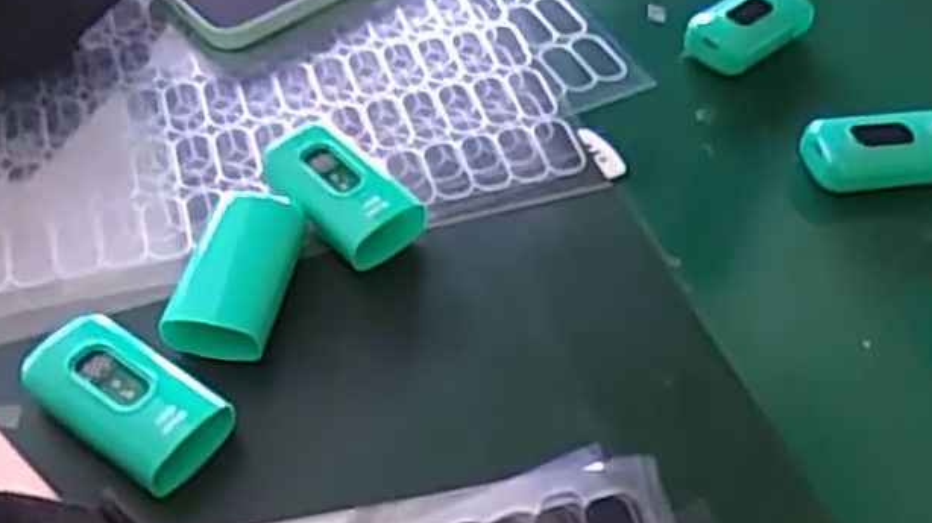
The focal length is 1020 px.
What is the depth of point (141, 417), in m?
0.33
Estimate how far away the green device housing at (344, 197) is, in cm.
40.5
